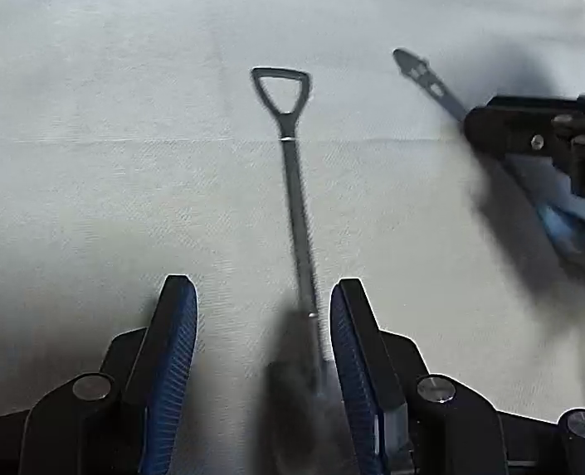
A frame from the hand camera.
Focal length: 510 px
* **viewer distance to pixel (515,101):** 194 millimetres
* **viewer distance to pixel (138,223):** 149 millimetres
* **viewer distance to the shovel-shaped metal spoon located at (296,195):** 169 millimetres
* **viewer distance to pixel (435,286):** 168 millimetres
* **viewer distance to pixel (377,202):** 176 millimetres
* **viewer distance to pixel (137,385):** 84 millimetres
